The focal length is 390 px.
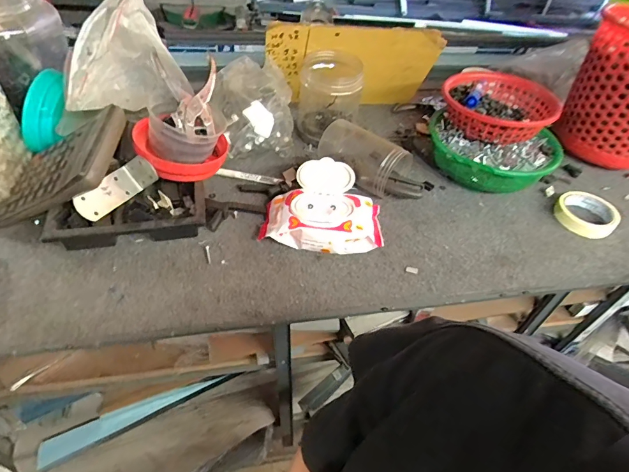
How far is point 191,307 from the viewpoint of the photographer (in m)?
0.504

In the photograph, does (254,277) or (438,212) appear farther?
(438,212)

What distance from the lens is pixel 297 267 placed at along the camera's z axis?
1.858 feet

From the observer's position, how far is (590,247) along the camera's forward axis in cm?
63.1

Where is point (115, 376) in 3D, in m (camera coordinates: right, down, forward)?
(-0.335, 0.236, 0.660)

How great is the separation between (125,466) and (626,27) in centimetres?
129.0

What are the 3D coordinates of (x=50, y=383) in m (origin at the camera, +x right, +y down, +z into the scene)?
(-0.435, 0.243, 0.648)

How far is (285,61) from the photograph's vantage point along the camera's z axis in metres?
0.757

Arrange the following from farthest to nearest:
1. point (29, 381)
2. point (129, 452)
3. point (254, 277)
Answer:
point (129, 452), point (29, 381), point (254, 277)

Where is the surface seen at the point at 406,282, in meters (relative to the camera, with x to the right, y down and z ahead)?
(0.131, 0.067, 0.560)

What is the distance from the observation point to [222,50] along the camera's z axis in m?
1.018

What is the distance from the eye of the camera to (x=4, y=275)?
1.677 ft

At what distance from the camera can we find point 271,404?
0.878 m

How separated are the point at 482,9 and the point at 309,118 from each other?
2057 mm

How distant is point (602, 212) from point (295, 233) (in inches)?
20.83

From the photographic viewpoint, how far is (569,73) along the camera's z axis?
856 mm

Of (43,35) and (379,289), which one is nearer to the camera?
(379,289)

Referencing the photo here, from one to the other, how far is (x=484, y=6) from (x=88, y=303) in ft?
8.380

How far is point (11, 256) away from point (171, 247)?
206 millimetres

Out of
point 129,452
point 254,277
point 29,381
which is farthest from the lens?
point 129,452

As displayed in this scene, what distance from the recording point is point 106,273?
528mm

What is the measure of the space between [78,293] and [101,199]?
14.1cm

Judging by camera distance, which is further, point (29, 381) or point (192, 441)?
point (192, 441)
